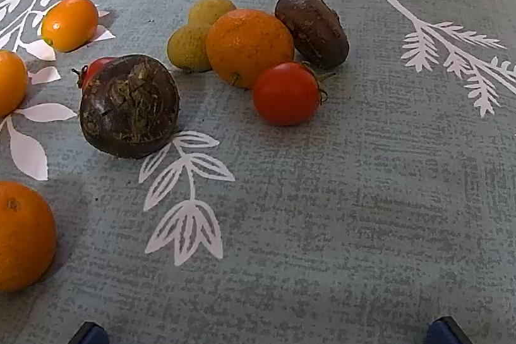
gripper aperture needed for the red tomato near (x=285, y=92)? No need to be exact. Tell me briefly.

About 3 centimeters.

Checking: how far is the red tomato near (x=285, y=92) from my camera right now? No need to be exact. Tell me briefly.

Roughly 15 centimeters from the viewpoint.

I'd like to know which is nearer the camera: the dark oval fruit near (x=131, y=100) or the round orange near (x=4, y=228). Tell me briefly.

The round orange, it seems.

